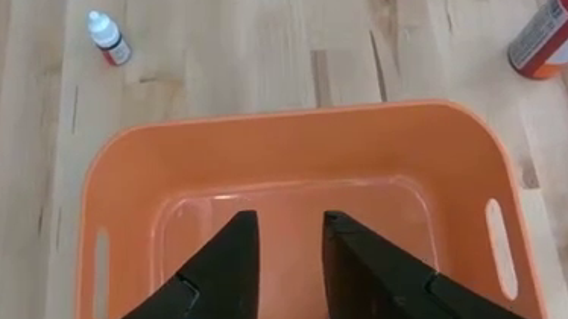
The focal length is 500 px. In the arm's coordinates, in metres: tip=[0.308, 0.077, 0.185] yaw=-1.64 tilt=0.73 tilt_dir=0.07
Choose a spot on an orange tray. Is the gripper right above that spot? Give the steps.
Orange tray: pixel (398, 163)
Spot straight below the gripper: (312, 303)
Error right in the image ≈ 0.054 m
Error up in the image ≈ 0.078 m
Image right, in the arm's axes = (cos(yaw), sin(yaw)) = (cos(-1.64), sin(-1.64)) = (-0.069, -0.998)
Image up, in the arm's axes = (-sin(yaw), cos(yaw)) = (0.998, -0.069)
Move = error right × image right + error up × image up = 0.054 × (-0.069, -0.998) + 0.078 × (0.998, -0.069) = (0.074, -0.059) m
Target = tip + move = (0.308, 0.077) + (0.074, -0.059) = (0.382, 0.018) m
Length of the move = √(0.074² + (-0.059)²) = 0.095 m
Lined up (within 0.02 m)? 0.095 ≥ 0.02, so no
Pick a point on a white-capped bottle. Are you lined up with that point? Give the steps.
White-capped bottle: pixel (100, 26)
Spot straight below the gripper: (312, 303)
Error right in the image ≈ -0.128 m
Error up in the image ≈ 0.168 m
Image right, in the arm's axes = (cos(yaw), sin(yaw)) = (cos(-1.64), sin(-1.64)) = (-0.069, -0.998)
Image up, in the arm's axes = (-sin(yaw), cos(yaw)) = (0.998, -0.069)
Move = error right × image right + error up × image up = -0.128 × (-0.069, -0.998) + 0.168 × (0.998, -0.069) = (0.176, 0.116) m
Target = tip + move = (0.308, 0.077) + (0.176, 0.116) = (0.484, 0.193) m
Length of the move = √(0.176² + 0.116²) = 0.211 m
Lined up (within 0.02 m)? 0.211 ≥ 0.02, so no
